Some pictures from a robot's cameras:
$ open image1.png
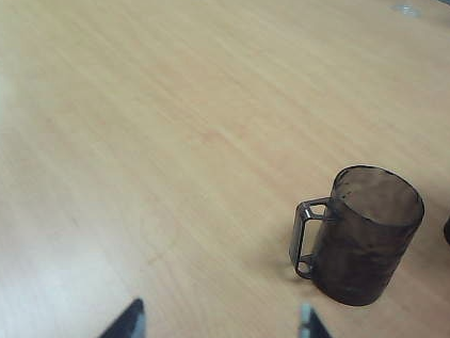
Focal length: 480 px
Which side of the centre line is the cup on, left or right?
right
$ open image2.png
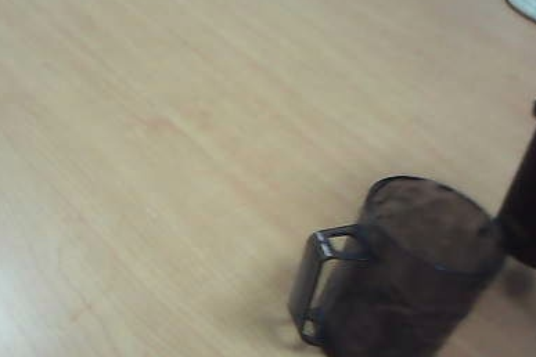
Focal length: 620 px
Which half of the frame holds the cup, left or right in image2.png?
right
